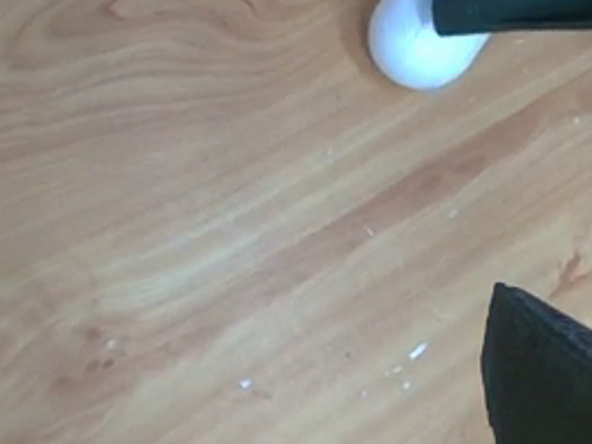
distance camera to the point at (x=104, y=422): 32.7 centimetres
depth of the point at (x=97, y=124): 32.4 centimetres
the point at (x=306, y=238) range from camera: 35.6 centimetres
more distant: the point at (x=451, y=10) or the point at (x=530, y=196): the point at (x=530, y=196)
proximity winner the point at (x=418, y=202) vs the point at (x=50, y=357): the point at (x=50, y=357)
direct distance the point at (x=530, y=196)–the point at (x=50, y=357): 19.8 centimetres
